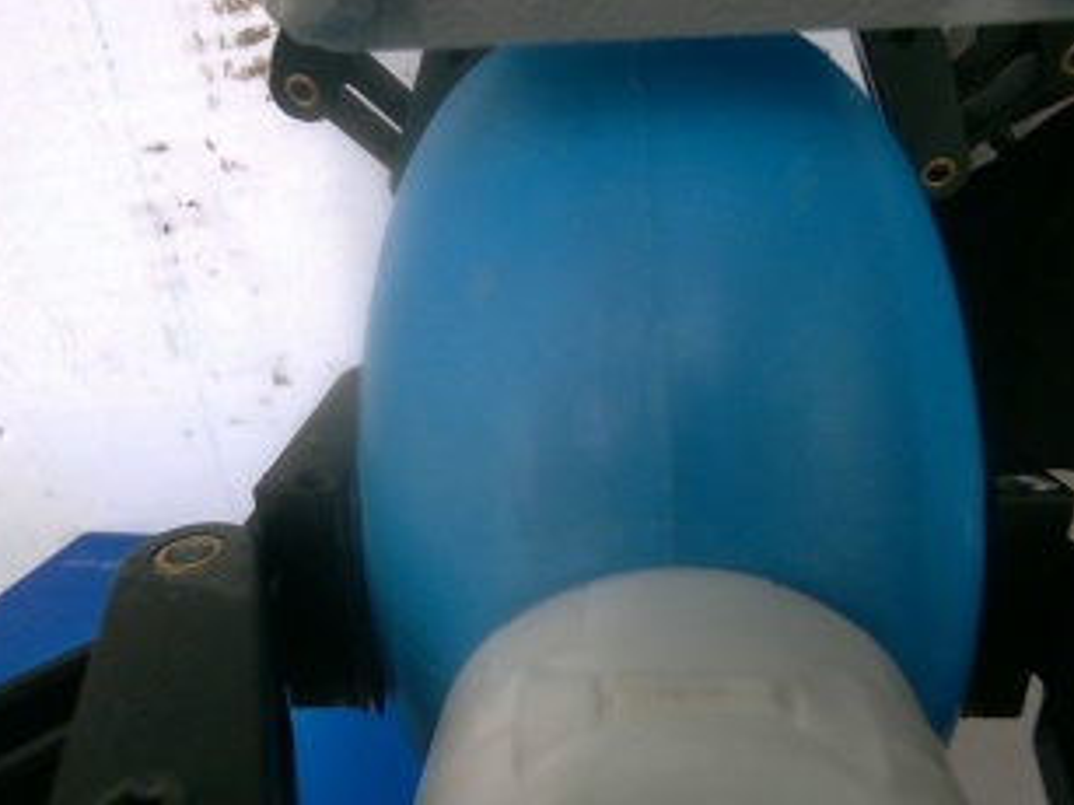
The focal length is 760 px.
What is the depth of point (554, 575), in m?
0.065
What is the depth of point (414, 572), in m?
0.071
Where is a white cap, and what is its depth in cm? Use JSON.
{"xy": [680, 687], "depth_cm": 5.0}
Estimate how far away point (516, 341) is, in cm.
6.7
